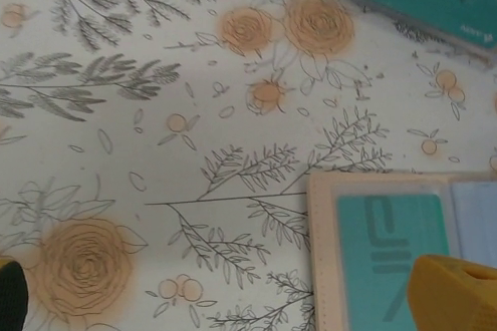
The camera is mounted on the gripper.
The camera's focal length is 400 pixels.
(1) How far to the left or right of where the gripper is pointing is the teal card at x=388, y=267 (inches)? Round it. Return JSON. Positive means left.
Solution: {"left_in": -3}
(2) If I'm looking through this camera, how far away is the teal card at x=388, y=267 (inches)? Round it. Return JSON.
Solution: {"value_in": 7}
